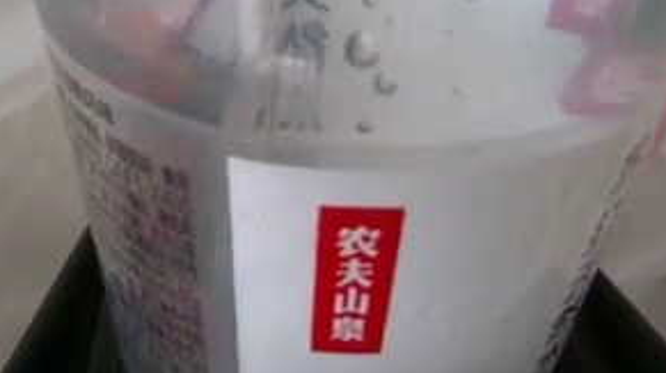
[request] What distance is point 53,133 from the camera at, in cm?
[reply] 23.1 centimeters
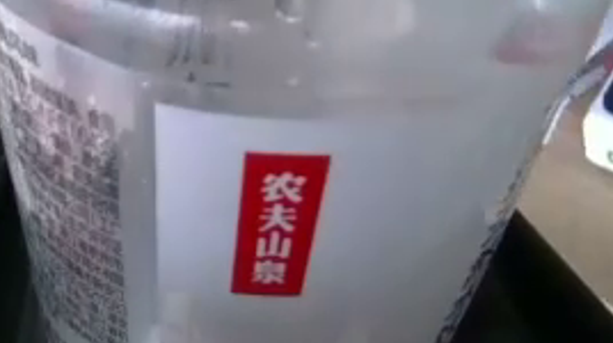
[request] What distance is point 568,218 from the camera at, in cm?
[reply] 54.3 centimeters
